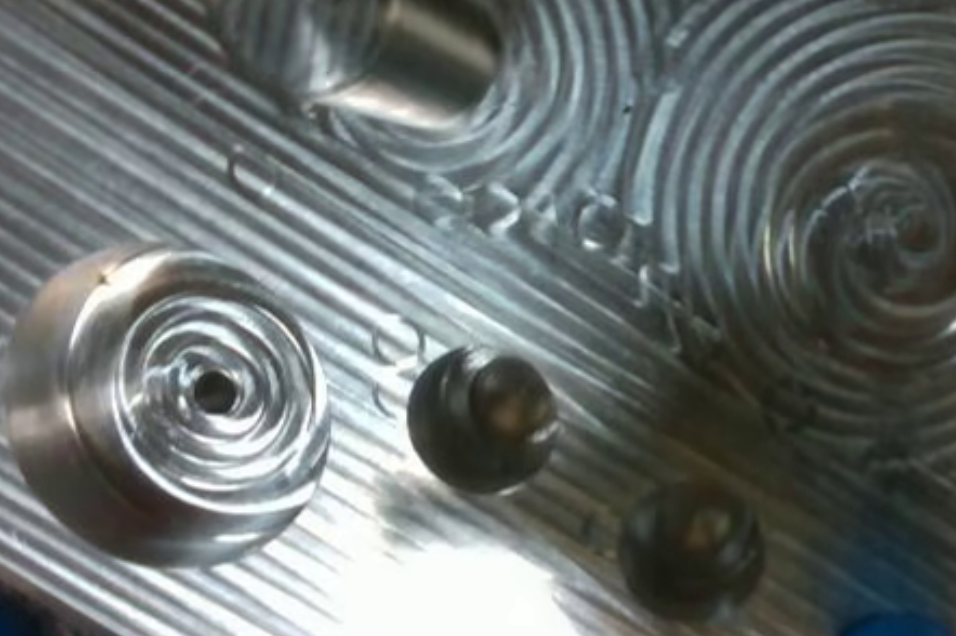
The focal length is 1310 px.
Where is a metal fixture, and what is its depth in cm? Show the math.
Location: (165, 392)
Endpoints: (7, 407), (325, 407)
Span in pixels = 325 - 7 = 318 px
Real span ≈ 4.1 cm
Distance from the camera = focal length * real span / span in pixels = 1310 * 4.1 / 318 = 16.9 cm
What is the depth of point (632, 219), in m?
0.16
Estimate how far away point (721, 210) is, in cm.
15.7
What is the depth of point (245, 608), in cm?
17.1
